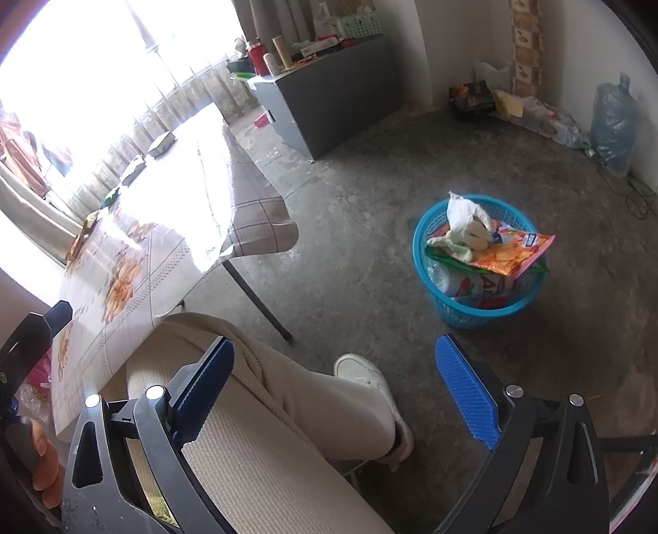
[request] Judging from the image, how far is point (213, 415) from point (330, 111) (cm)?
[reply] 105.0 centimetres
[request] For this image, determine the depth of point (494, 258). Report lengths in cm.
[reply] 34.9 centimetres
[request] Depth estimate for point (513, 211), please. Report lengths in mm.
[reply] 393 millimetres
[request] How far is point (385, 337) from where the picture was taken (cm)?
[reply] 57.7 centimetres
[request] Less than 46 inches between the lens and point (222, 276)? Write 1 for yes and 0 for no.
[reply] 1
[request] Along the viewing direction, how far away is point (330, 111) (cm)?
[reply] 88.2 centimetres
